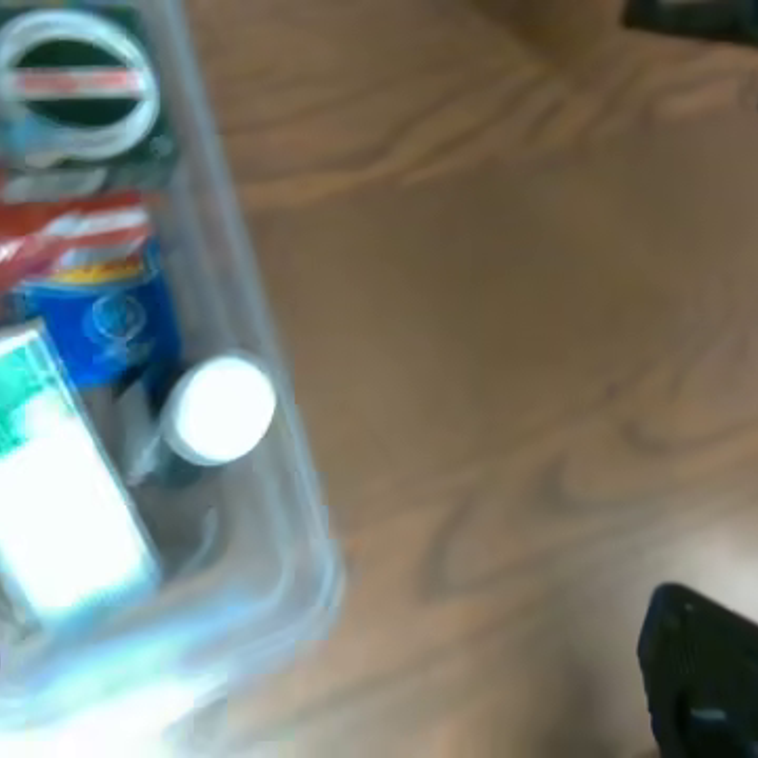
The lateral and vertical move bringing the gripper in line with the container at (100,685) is 3.4 inches left and 7.0 inches down.
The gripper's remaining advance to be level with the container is 5.4 inches.
